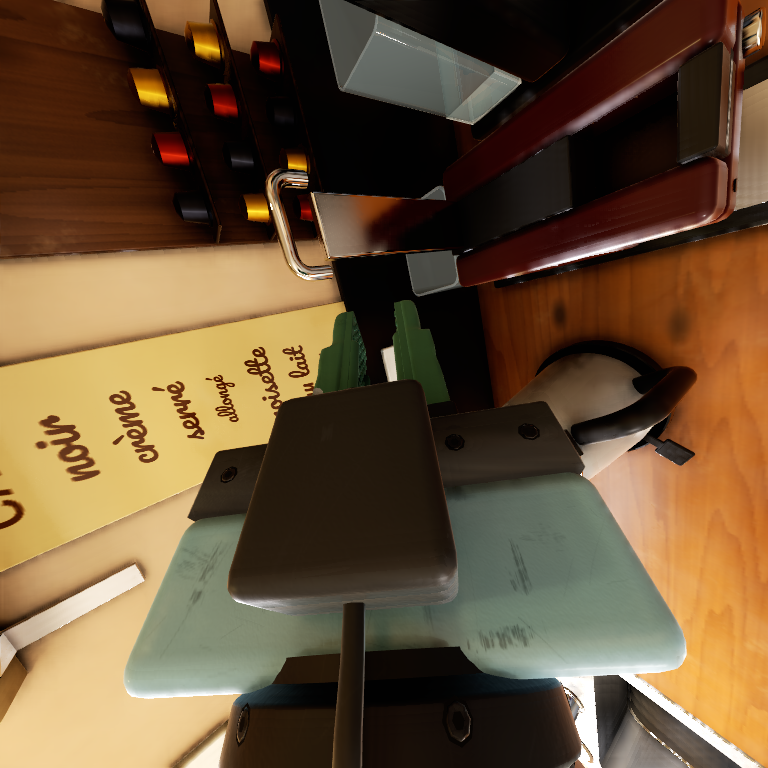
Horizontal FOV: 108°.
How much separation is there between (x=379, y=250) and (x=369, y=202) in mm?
35

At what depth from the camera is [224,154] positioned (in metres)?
0.28

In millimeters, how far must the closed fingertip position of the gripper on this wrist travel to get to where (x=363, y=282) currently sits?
287

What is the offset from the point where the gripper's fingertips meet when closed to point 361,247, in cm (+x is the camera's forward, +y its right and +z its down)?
(5.6, -1.4, -7.3)

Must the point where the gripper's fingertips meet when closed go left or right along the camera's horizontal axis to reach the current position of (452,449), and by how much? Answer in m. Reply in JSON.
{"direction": "right", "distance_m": 0.019}

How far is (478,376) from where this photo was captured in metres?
0.58

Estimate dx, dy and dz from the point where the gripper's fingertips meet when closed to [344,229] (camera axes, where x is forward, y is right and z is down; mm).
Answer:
(46, -26, -81)

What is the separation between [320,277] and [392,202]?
9.6 cm

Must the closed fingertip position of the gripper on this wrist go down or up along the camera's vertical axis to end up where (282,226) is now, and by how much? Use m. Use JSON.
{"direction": "up", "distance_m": 0.068}

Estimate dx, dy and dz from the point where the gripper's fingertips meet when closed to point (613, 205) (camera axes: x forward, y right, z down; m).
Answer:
(0.035, 0.160, -0.091)

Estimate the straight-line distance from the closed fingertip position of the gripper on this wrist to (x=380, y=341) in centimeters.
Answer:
28.5

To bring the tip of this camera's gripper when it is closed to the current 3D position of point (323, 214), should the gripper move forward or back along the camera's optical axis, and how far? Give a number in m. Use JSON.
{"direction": "forward", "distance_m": 0.036}

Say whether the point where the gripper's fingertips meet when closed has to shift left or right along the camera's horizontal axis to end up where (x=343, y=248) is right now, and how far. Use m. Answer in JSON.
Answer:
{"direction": "left", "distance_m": 0.027}

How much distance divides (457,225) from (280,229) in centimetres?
18.1

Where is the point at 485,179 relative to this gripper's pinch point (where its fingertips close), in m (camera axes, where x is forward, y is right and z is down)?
(0.098, 0.096, -0.156)

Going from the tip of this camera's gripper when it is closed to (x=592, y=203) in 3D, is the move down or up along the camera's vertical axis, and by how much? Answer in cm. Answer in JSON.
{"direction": "up", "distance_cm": 9.9}

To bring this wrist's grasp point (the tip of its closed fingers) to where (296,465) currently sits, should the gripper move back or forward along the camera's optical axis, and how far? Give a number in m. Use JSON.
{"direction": "back", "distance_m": 0.108}

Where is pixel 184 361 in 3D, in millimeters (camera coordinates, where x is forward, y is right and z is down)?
(304, -219, -25)

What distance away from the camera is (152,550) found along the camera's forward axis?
1.004 feet

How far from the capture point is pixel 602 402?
0.33 meters
